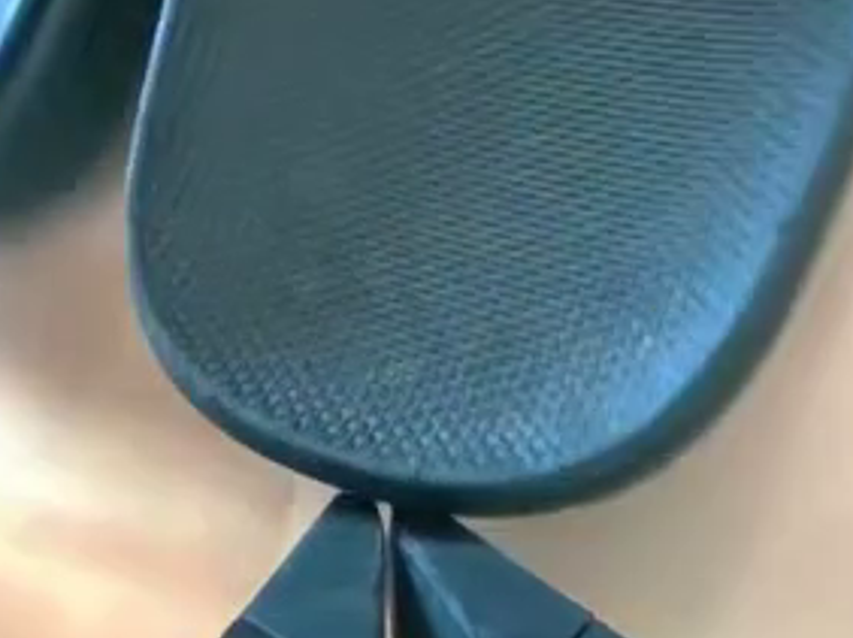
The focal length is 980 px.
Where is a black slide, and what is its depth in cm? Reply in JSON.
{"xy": [530, 37], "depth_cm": 10.5}
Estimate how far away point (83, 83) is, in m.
0.14
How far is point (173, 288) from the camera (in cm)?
11.2
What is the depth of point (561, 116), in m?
0.10
